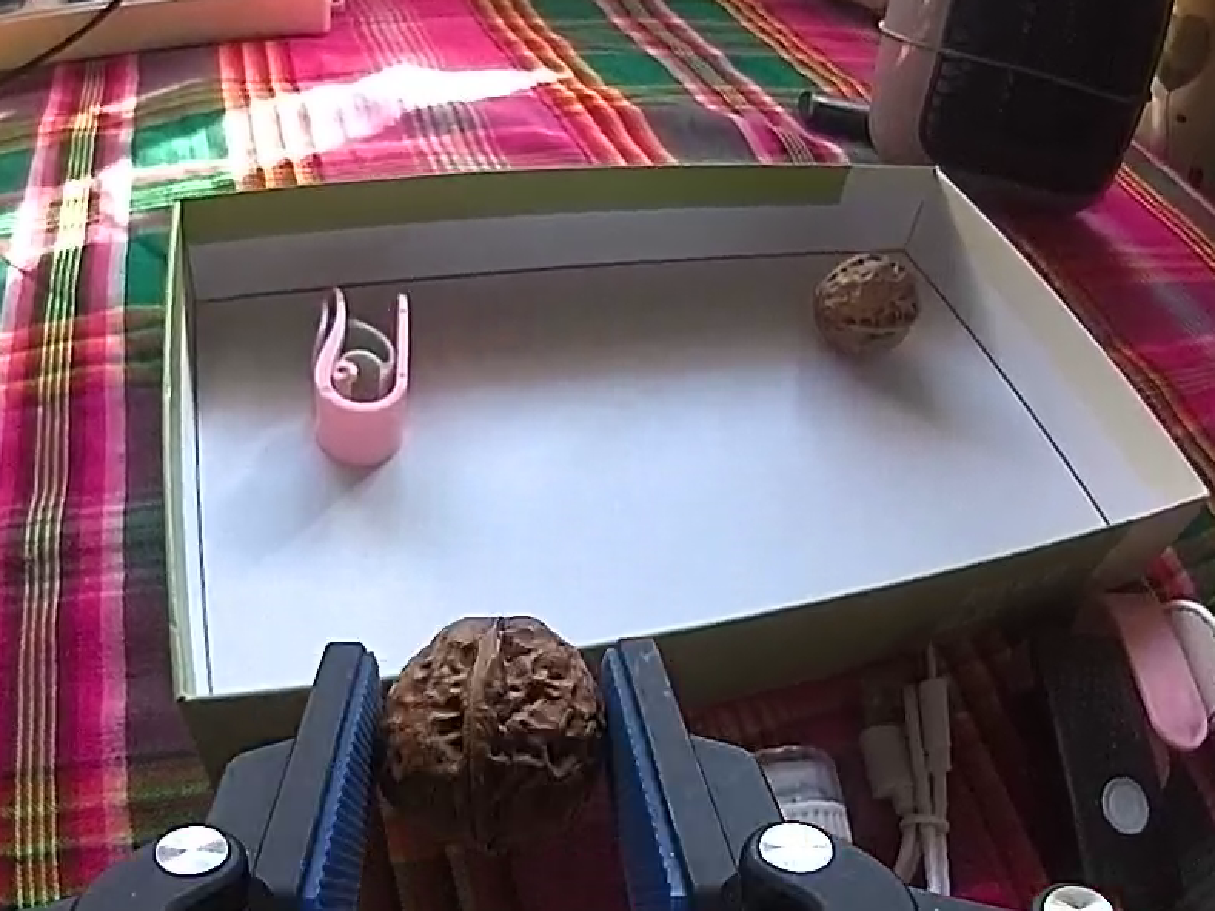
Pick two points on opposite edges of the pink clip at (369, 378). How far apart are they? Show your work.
True size ≈ 2.2 cm
Edge pixels: (313, 375), (405, 381)
Size in pixels = √((405 - 313)² + (381 - 375)²) = 92 px
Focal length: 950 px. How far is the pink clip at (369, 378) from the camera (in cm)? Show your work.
Depth = focal length · true size / size in pixels = 950 · 2.2 / 92 = 22.7 cm
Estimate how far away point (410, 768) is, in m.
0.103
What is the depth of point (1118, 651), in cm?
17.2
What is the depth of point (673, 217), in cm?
27.4
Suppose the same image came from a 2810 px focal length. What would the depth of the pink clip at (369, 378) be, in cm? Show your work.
Depth = focal length · true size / size in pixels = 2810 · 2.2 / 92 = 67.2 cm
